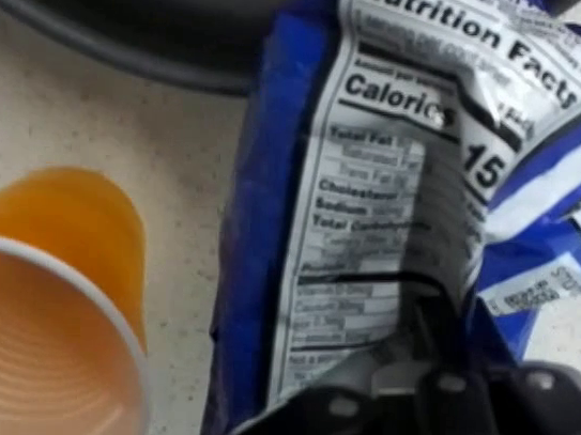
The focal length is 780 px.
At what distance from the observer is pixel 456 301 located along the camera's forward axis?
0.500 feet

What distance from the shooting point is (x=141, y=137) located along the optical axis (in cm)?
30.1

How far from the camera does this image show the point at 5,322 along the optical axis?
0.936 ft

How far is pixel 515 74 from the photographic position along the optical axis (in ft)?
0.47

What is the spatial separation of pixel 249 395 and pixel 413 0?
0.09 m

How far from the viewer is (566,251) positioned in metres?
0.16

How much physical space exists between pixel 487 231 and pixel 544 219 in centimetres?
1.2

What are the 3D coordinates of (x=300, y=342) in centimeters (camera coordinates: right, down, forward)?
(0.2, 2.6, 16.1)

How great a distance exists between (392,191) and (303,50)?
3.2cm

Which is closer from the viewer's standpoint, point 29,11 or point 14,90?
point 29,11

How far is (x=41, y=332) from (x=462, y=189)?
19.8 cm

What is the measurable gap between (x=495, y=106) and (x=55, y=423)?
0.593 feet

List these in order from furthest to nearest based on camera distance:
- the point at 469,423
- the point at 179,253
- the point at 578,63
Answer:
the point at 179,253 → the point at 578,63 → the point at 469,423

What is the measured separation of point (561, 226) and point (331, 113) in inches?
2.03

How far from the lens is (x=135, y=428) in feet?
0.69

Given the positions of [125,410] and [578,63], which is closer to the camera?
[578,63]

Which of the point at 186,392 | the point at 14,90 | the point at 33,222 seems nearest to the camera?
the point at 33,222

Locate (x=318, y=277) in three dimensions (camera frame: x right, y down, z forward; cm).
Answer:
(0.6, 1.2, 15.8)

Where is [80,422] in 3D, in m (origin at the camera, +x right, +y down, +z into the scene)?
(-0.067, 0.066, 0.248)

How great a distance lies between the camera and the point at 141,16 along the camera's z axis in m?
0.27

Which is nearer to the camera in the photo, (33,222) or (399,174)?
(399,174)

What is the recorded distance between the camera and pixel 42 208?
23.7cm

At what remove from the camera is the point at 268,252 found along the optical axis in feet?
0.52
